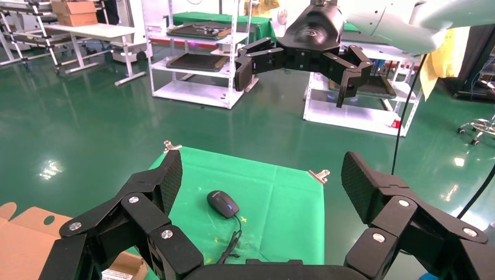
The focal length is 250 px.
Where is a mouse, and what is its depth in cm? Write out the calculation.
Location: (220, 201)
Edge pixels: (215, 210), (229, 196)
Apparent span = √((229 - 215)² + (210 - 196)²) = 20 px
True span ≈ 5.4 cm
Depth = focal length · true span / apparent span = 250 · 5.4 / 20 = 67.5 cm
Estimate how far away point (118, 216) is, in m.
0.105
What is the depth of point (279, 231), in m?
0.673
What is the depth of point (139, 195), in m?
0.108
